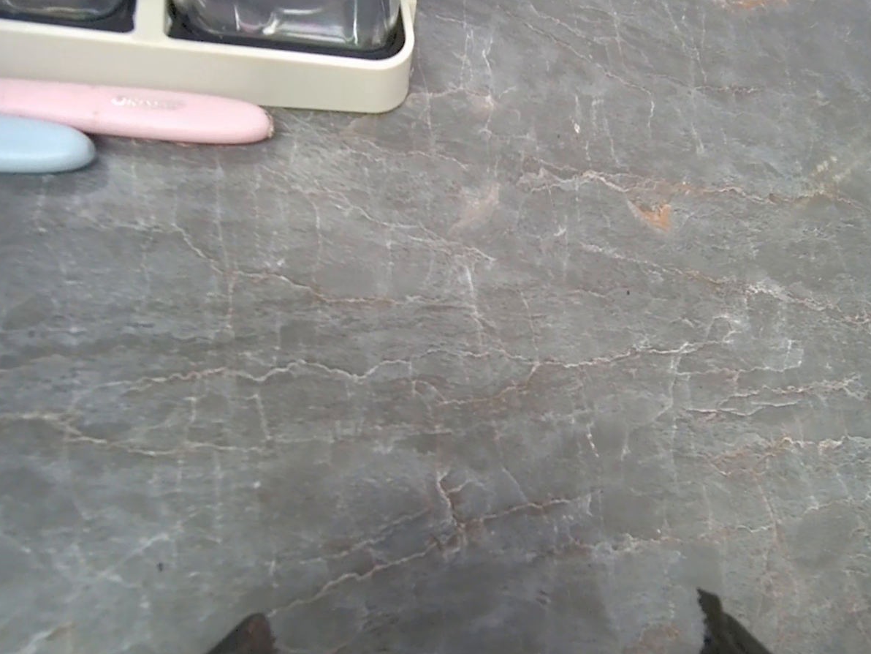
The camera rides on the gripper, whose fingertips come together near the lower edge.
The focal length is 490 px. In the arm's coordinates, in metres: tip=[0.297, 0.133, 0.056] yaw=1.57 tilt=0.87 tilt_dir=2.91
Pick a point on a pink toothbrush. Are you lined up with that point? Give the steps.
Pink toothbrush: at (132, 113)
Spot straight below the gripper: (443, 627)
Gap right in the picture ~ -0.102 m
Gap up in the picture ~ 0.130 m
Picture right, in the arm's axes = (cos(yaw), sin(yaw)) = (cos(1.57), sin(1.57)) = (0.001, 1.000)
Picture up, in the arm's axes = (-sin(yaw), cos(yaw)) = (-1.000, 0.001)
Move = gap right * picture right + gap up * picture up = -0.102 * (0.001, 1.000) + 0.130 * (-1.000, 0.001) = (-0.130, -0.102) m
Goal = tip + move = (0.297, 0.133) + (-0.130, -0.102) = (0.167, 0.031) m
Distance to move = sqrt((-0.130)**2 + (-0.102)**2) = 0.165 m
Lined up (within 0.02 m)? 0.165 >= 0.02, so no
